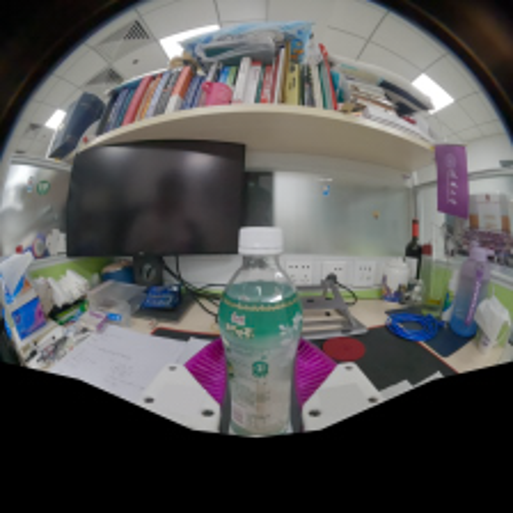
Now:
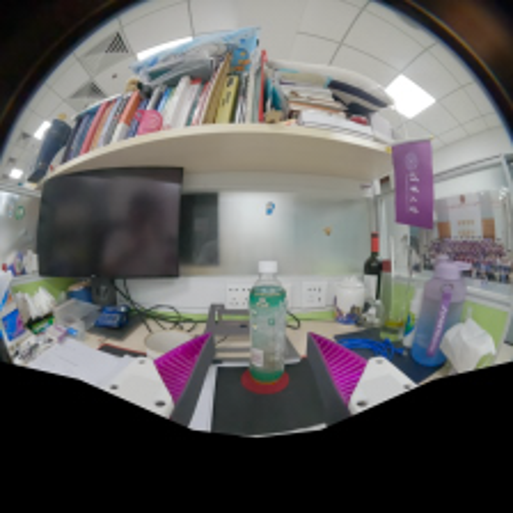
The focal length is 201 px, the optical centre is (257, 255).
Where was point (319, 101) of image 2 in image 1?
[377, 99]
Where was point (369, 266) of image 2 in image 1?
[411, 250]
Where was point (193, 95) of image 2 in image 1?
[257, 75]
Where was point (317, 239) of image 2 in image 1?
[366, 222]
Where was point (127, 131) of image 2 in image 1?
[181, 104]
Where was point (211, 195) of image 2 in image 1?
[266, 175]
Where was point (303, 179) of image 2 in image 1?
[355, 165]
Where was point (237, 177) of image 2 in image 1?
[295, 158]
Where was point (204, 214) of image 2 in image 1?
[259, 192]
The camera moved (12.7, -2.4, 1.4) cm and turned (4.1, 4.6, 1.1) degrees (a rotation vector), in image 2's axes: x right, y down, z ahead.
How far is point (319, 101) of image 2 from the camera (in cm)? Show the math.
Match in image 1: (377, 99)
Lens distortion: too large to triangulate
Depth by eye ≈ 36.6 cm
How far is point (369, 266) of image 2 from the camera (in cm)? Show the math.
Match in image 1: (411, 250)
Lens distortion: too large to triangulate
Depth by eye ≈ 55.8 cm
